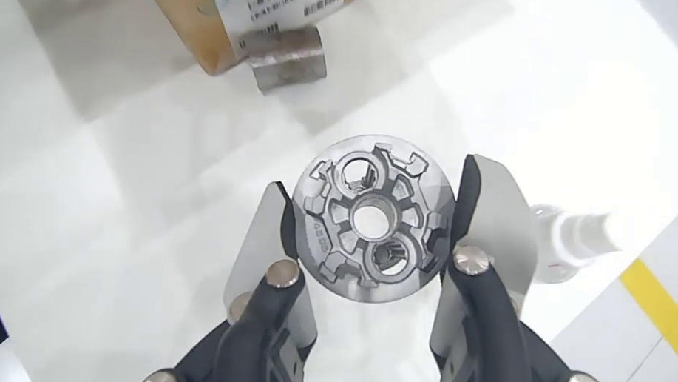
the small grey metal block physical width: 2.0 inches
